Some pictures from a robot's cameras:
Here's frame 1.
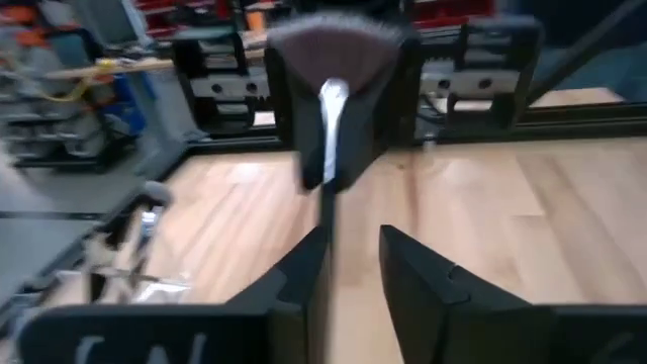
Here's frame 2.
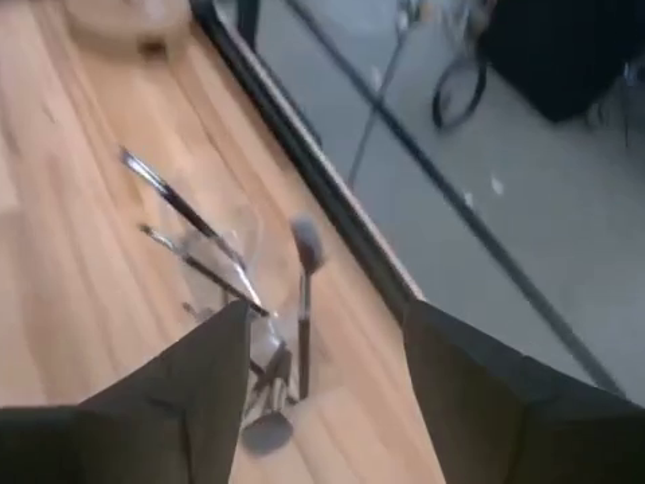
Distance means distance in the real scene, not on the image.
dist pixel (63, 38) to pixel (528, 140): 1.975 m.
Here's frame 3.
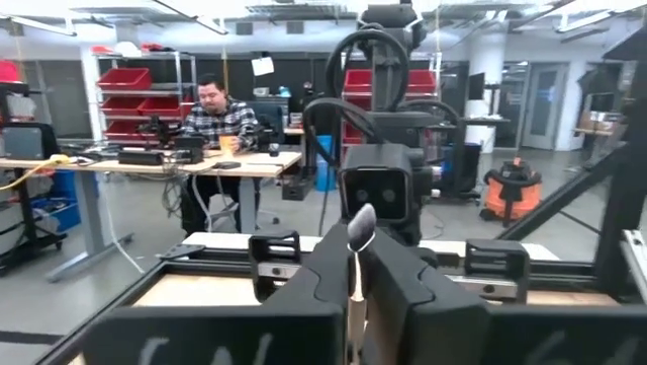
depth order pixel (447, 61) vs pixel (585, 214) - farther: Pixel (447, 61).
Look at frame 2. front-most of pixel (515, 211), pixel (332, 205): Pixel (332, 205).
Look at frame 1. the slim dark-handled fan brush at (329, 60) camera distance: 0.150 m.
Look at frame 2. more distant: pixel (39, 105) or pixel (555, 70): Pixel (555, 70).
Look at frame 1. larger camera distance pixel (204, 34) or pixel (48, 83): Pixel (48, 83).
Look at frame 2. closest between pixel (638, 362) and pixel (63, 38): Pixel (63, 38).
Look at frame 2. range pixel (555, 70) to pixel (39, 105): 2.128 m.
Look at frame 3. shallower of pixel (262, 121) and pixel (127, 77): Pixel (262, 121).
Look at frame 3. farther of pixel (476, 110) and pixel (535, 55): Pixel (535, 55).
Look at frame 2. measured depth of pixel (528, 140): 2.013 m.
